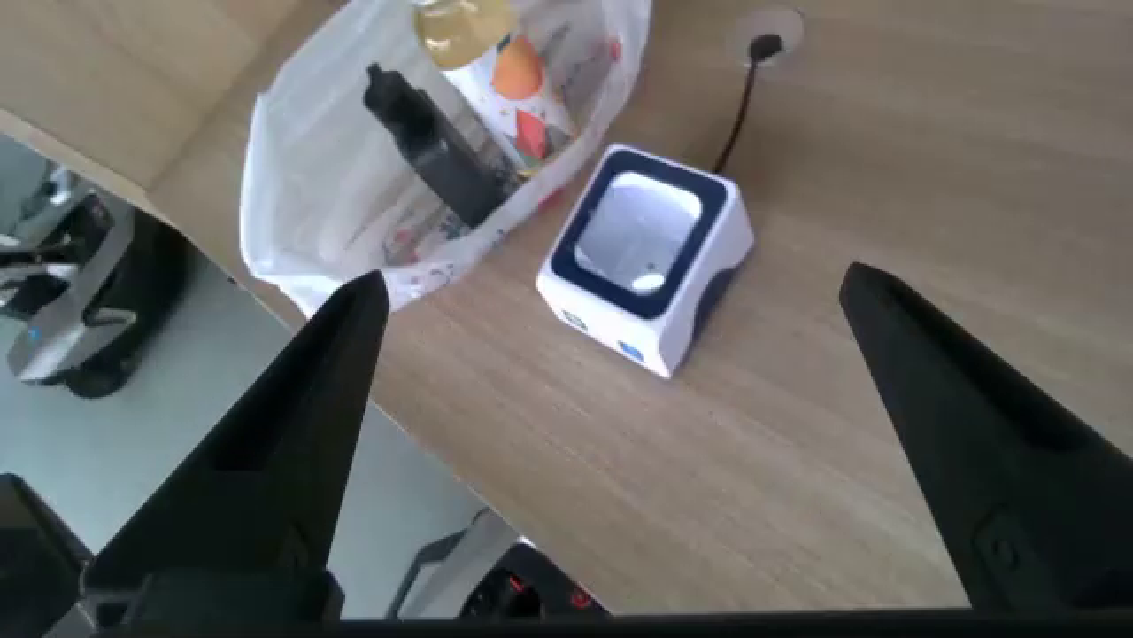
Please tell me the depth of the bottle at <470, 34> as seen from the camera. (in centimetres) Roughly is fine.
Roughly 37 cm.

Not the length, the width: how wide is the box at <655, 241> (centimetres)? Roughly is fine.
Roughly 11 cm.

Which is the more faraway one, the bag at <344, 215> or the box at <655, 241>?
The bag.

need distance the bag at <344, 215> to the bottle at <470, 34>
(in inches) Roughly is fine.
Roughly 8 in.

